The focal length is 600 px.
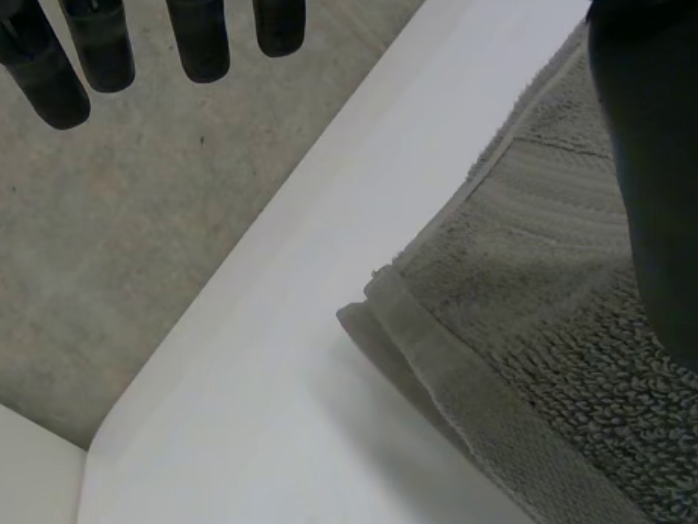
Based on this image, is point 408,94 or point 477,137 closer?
point 477,137

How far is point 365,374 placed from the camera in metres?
0.27

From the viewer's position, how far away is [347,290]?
0.34 metres

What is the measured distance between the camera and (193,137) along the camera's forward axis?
0.62 metres

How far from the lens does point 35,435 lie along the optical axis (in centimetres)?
59.0

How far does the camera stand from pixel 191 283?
2.148 feet

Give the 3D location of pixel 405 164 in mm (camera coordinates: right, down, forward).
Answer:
(37, -65, 402)

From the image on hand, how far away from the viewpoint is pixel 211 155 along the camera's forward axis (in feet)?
2.08

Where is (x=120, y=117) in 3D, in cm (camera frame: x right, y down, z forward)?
(-23.6, -14.9, 59.6)

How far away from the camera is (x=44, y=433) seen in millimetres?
605

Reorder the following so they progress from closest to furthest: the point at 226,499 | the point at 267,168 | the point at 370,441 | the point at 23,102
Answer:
the point at 370,441 → the point at 226,499 → the point at 23,102 → the point at 267,168

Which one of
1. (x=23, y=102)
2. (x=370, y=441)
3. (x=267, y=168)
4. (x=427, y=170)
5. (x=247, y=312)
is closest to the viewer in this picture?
(x=370, y=441)

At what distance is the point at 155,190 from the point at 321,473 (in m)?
0.45

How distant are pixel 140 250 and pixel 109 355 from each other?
0.405 ft

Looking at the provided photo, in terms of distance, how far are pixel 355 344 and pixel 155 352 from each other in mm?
418

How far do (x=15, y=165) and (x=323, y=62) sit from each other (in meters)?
0.34

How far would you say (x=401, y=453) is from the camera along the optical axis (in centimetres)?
22.1

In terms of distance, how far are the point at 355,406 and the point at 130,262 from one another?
1.444 ft

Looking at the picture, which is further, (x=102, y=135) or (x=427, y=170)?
(x=102, y=135)

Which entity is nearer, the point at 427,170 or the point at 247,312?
the point at 427,170

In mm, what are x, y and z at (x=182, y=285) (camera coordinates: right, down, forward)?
(-186, 26, 652)

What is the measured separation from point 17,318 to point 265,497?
452 millimetres

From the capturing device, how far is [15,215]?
0.58 meters
